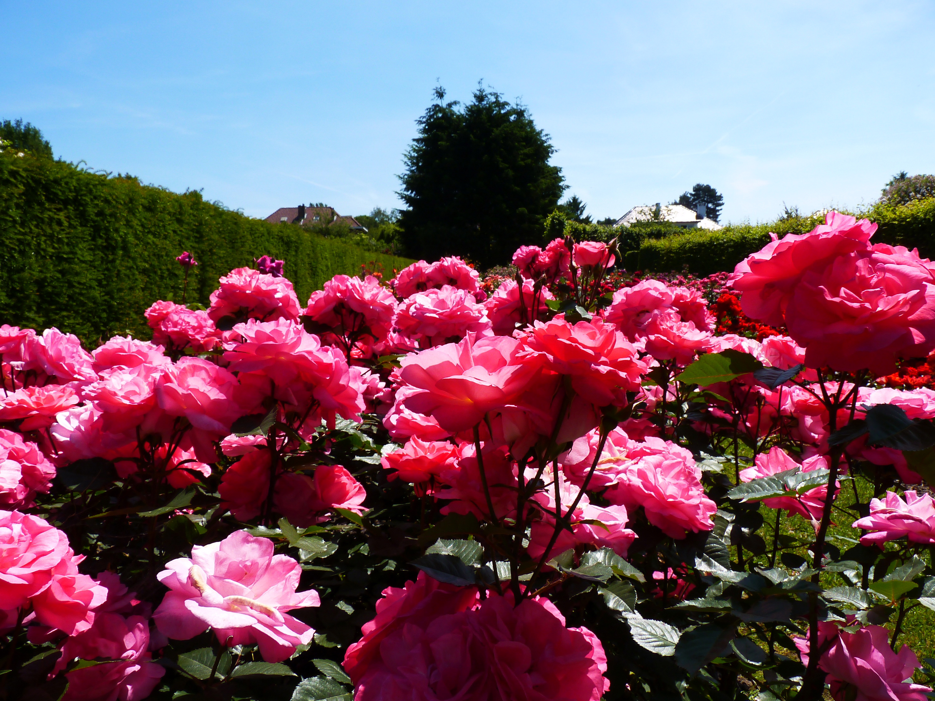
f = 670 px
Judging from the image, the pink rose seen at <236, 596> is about 9.6 centimetres long.
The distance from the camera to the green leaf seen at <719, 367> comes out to 43.0 centimetres.
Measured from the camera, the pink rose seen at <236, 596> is 39.3 centimetres away.
